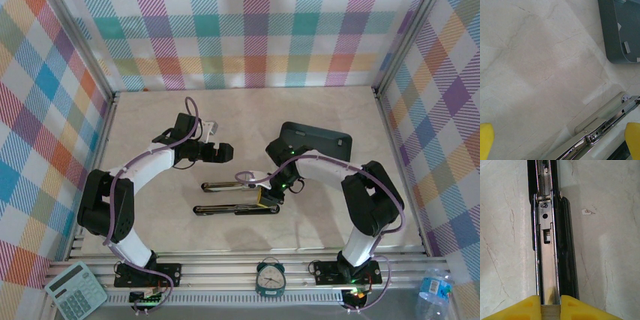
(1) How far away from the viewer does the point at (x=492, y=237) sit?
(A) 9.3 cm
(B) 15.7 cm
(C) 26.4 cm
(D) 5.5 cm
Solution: (B)
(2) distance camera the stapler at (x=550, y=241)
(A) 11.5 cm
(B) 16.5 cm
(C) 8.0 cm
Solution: (A)
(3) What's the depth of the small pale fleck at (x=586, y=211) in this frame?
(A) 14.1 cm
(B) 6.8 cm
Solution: (A)
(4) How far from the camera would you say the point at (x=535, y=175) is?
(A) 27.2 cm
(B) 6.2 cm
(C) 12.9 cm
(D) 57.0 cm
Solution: (C)
